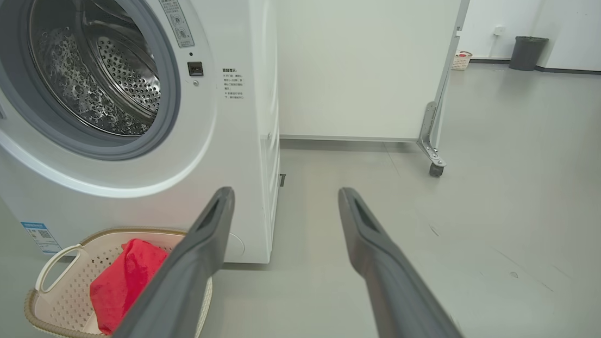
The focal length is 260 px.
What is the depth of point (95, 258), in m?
0.578
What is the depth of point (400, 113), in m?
1.064
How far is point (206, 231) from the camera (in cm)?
8.7
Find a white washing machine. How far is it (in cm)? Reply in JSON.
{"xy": [115, 72], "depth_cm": 80.1}
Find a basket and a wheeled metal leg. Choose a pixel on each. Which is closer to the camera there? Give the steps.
Basket: at (60, 313), depth ≈ 48.3 cm
Wheeled metal leg: at (431, 107), depth ≈ 103.5 cm
Compare the depths: 48.3 < 103.5
Closer to the camera: basket
